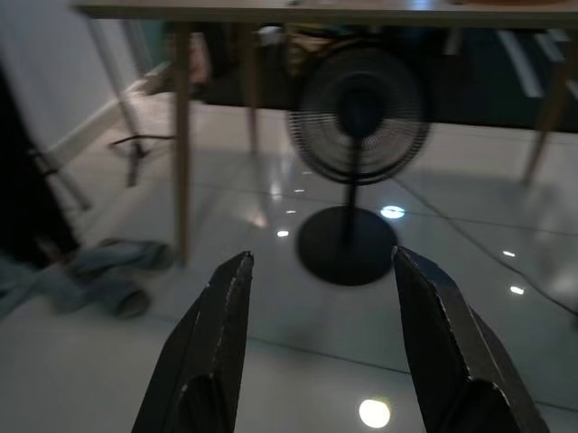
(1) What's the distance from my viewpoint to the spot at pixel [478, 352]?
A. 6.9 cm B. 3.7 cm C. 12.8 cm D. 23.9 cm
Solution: A.
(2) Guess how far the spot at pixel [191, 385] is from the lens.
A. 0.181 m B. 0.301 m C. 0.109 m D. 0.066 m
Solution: D.
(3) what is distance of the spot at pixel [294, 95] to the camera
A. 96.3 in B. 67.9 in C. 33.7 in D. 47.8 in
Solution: C.
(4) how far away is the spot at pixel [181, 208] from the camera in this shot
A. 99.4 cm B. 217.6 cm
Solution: A.
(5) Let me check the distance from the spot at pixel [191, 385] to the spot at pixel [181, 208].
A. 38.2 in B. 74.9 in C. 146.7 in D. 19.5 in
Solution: A.
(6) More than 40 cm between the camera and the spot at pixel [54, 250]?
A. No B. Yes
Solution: B.
